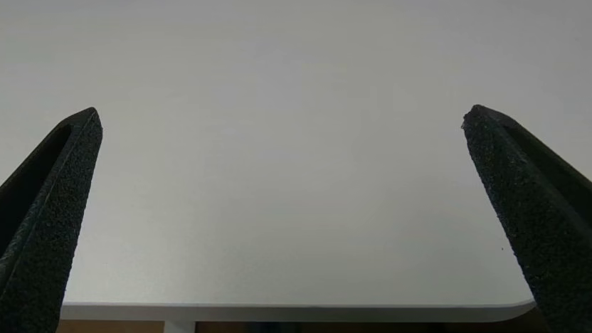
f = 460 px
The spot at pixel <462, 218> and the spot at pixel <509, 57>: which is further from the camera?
spot at pixel <509, 57>
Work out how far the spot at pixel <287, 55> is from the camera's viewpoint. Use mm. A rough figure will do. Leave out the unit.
364
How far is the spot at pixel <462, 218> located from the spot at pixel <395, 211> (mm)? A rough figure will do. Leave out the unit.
38
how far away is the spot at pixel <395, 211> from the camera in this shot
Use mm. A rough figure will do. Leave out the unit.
278
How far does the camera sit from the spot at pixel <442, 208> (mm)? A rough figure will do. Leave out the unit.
282
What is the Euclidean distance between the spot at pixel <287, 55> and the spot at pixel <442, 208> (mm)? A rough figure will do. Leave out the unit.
168
